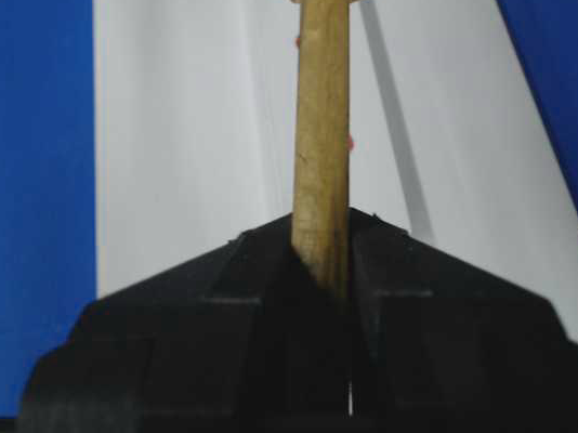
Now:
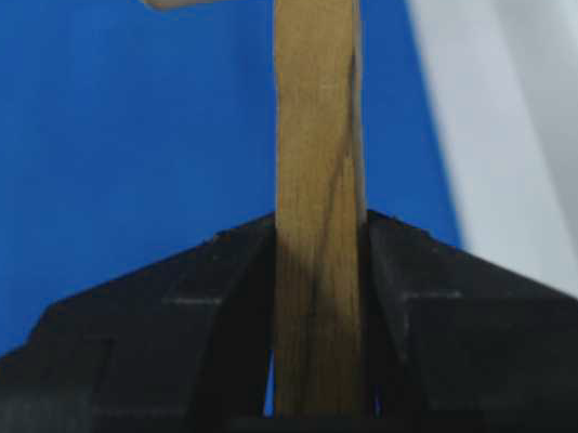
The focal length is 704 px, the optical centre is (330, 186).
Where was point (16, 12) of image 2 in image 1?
out of view
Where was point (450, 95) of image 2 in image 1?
[104, 63]
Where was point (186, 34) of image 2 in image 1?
out of view
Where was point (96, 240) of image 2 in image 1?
out of view
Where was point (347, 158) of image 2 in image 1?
moved
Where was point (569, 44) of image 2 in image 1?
[212, 28]
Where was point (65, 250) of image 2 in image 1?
out of view
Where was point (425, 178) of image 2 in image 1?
[68, 129]
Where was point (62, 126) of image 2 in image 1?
out of view
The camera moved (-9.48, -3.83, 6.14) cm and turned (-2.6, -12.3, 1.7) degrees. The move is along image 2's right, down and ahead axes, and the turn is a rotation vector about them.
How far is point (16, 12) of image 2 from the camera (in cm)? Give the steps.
In image 1: out of view, so can't triangulate
Depth ≈ 37.6 cm
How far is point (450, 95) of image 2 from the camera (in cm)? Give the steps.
In image 1: (104, 63)
Lens distortion: small
Without the rotation = (104, 63) rotated by (2.6, 12.3, -1.7) degrees = (257, 40)
Shift in x = 257 - 450 = -193 px
Pixels from centre = 257 - 330 = -73 px
Depth = (focal length * move right - pixels from centre * move ahead) / shift = (704 * (-9.48) - (-73) * 6.14) / (-193) = (-6673.92 - (-448.22)) / (-193) = -6225.7 / (-193) = 32.3 cm
